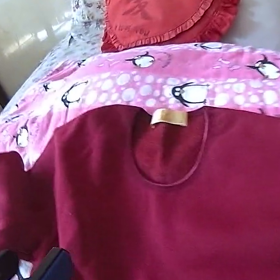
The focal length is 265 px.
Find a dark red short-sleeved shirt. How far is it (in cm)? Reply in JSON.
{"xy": [189, 228], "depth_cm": 24.7}
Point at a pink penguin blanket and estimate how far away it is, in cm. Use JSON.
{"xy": [219, 87], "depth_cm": 34.1}
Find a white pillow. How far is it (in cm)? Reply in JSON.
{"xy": [266, 1], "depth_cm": 57.0}
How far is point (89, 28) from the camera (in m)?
0.832
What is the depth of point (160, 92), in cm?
35.8
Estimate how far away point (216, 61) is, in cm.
38.3
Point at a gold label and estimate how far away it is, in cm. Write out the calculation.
Position in the image: (170, 117)
Endpoints: (152, 116), (187, 117)
Apparent size = √((187 - 152)² + (117 - 116)²) = 35 px
Physical size ≈ 4.3 cm
Depth = focal length · physical size / apparent size = 265 · 4.3 / 35 = 32.6 cm
